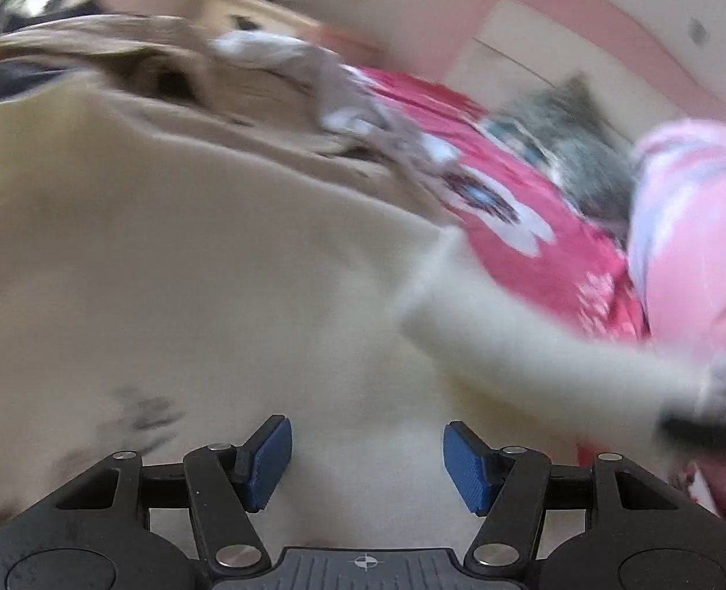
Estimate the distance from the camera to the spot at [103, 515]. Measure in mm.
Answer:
64 millimetres.
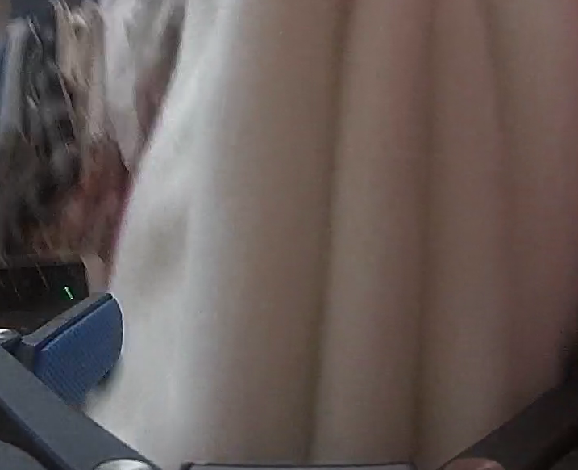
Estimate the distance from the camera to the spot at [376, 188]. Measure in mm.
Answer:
85 millimetres.
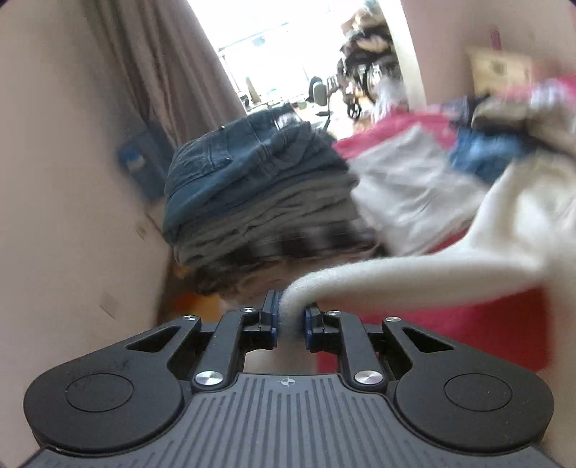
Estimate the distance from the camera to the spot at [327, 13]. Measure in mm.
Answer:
2263 millimetres.
